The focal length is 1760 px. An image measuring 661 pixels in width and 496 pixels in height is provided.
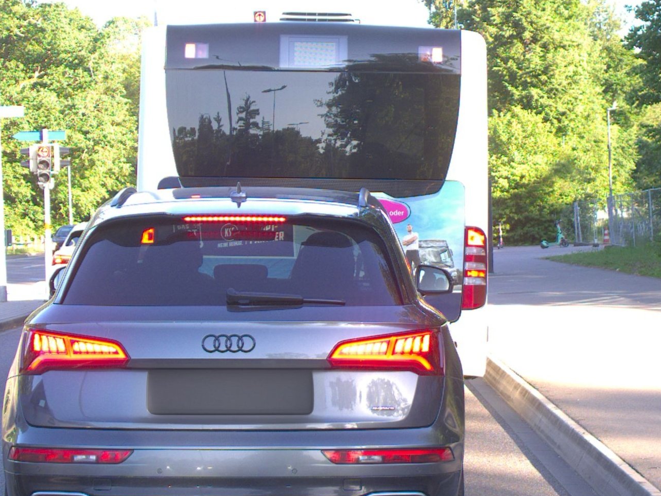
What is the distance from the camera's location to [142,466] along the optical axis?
6517 mm

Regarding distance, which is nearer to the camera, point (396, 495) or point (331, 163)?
point (396, 495)

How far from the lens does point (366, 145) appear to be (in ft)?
40.5

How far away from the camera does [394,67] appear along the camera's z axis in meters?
12.3

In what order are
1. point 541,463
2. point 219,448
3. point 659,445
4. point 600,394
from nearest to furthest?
point 219,448 → point 659,445 → point 541,463 → point 600,394

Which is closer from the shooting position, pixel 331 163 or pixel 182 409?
pixel 182 409

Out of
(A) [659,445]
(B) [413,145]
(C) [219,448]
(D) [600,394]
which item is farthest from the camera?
(D) [600,394]

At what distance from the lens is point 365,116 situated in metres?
12.3

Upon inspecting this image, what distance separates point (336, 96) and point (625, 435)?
322 centimetres

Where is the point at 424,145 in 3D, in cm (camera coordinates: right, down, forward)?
(66, -71, 1229)

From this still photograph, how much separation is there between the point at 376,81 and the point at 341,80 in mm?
252

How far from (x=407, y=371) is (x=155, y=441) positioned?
3.23 feet

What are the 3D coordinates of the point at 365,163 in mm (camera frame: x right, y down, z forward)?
(249, -591, 12344)

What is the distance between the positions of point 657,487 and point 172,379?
3.33m

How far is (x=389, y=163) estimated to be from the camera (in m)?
12.4

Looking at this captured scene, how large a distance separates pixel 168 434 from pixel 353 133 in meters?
6.04

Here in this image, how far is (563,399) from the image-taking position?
42.8 feet

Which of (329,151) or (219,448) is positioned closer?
(219,448)

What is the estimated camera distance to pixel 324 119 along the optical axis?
40.3 feet

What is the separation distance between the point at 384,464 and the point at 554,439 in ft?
19.1

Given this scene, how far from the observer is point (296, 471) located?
21.4ft

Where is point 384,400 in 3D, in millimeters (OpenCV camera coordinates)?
(206, 573, 6627)

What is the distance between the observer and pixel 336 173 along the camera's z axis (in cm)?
1235
